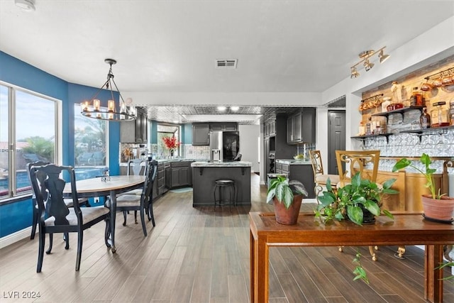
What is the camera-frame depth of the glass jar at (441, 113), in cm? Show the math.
Edge pixels: (440, 101), (440, 126)
Actual span parallel to the image plane ≈ 28.7 cm
Apparent span = 126 − 101 = 25 px
Focal length ≈ 210 px
Distance from the camera = focal length × actual span / apparent span = 210 × 28.7 / 25 = 241.1 cm
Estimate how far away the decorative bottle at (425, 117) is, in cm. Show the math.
Edge pixels: (424, 107), (424, 128)
Actual span parallel to the image plane ≈ 25.7 cm
Apparent span = 128 − 107 = 21 px
Distance from the camera = focal length × actual span / apparent span = 210 × 25.7 / 21 = 257.0 cm
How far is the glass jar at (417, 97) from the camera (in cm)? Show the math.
Edge pixels: (416, 86), (416, 106)
Actual span parallel to the image plane ≈ 24.3 cm
Apparent span = 106 − 86 = 20 px
Distance from the camera = focal length × actual span / apparent span = 210 × 24.3 / 20 = 255.2 cm
